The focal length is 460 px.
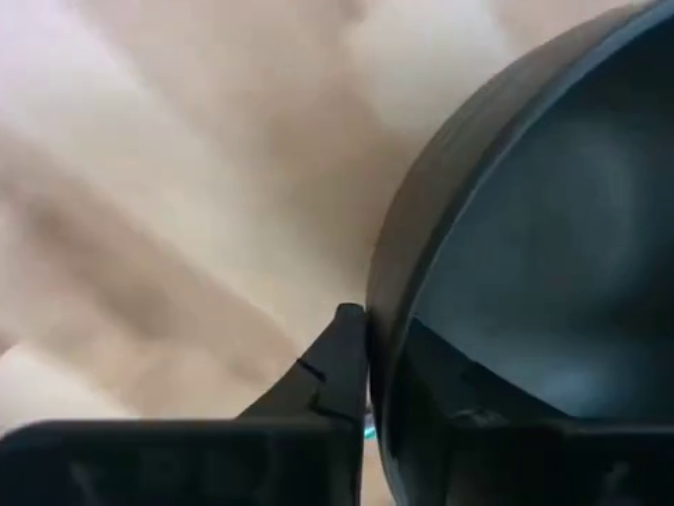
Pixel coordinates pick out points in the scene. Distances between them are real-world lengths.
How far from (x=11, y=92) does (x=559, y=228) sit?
5.97 inches

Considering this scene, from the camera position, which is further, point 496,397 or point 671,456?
point 496,397

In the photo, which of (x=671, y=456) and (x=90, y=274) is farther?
(x=90, y=274)

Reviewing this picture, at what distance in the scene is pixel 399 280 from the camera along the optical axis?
0.081 m

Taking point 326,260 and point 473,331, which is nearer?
point 473,331

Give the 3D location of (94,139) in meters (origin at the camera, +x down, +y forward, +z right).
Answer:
(-0.031, 0.126, -0.067)

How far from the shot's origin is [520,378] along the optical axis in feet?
0.432

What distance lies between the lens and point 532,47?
14.3cm

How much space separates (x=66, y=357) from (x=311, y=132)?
10.8 centimetres

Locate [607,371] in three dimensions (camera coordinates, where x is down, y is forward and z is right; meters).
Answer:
(0.036, 0.137, 0.082)

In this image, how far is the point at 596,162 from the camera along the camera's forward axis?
12.2cm

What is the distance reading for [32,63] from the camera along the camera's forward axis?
117 mm

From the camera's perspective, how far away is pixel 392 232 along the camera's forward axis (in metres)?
0.096

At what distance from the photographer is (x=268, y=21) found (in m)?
0.124

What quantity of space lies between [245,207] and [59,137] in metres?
0.053

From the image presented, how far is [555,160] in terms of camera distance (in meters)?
0.119

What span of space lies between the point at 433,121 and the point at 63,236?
0.118 m

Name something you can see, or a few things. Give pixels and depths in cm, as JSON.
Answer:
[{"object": "black bowl", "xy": [566, 211], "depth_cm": 12.6}]
